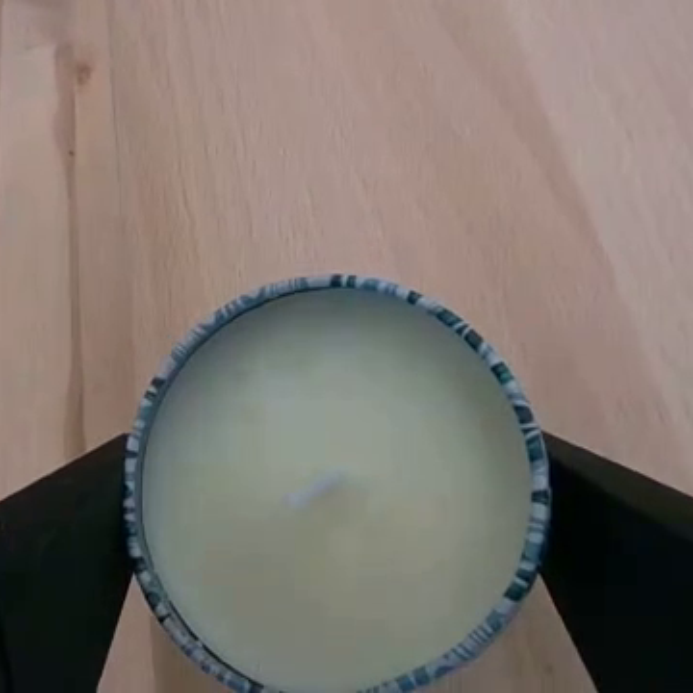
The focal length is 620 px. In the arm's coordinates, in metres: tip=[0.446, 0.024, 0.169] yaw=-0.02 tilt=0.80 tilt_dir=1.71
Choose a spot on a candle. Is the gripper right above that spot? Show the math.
Candle: at (337, 472)
Where the gripper would land: (326, 456)
Error right in the picture ~ 0.003 m
Error up in the picture ~ -0.006 m
Picture right, in the arm's axes = (cos(yaw), sin(yaw)) = (cos(-0.02), sin(-0.02)) = (1.000, -0.020)
Picture up, in the arm's axes = (-sin(yaw), cos(yaw)) = (0.020, 1.000)
Move = error right * picture right + error up * picture up = 0.003 * (1.000, -0.020) + (-0.006) * (0.020, 1.000) = (0.003, -0.006) m
Goal = tip + move = (0.446, 0.024) + (0.003, -0.006) = (0.449, 0.018) m
Length of the move = sqrt(0.003**2 + (-0.006)**2) = 0.007 m
Lined up (within 0.02 m)? 0.007 < 0.02, so yes
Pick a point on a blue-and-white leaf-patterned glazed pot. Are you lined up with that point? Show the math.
Blue-and-white leaf-patterned glazed pot: at (210, 333)
Where the gripper would land: (326, 456)
Error right in the picture ~ -0.016 m
Error up in the picture ~ 0.015 m
Picture right, in the arm's axes = (cos(yaw), sin(yaw)) = (cos(-0.02), sin(-0.02)) = (1.000, -0.020)
Picture up, in the arm's axes = (-sin(yaw), cos(yaw)) = (0.020, 1.000)
Move = error right * picture right + error up * picture up = -0.016 * (1.000, -0.020) + 0.015 * (0.020, 1.000) = (-0.016, 0.015) m
Goal = tip + move = (0.446, 0.024) + (-0.016, 0.015) = (0.430, 0.039) m
Length of the move = sqrt((-0.016)**2 + 0.015**2) = 0.022 m
Lined up (within 0.02 m)? 0.022 >= 0.02, so no
